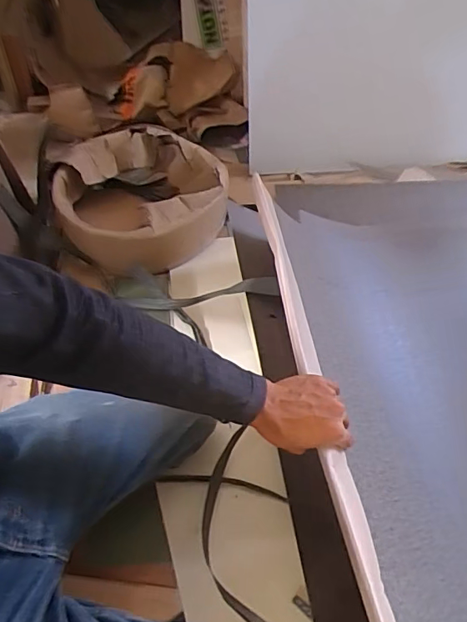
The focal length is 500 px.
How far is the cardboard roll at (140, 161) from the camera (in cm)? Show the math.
Edges: (51, 200), (228, 200)
Actual size ~ 35.3 cm
Apparent size = 228 - 51 = 177 px
Distance = focal length * actual size / apparent size = 500 * 35.3 / 177 = 99.7 cm
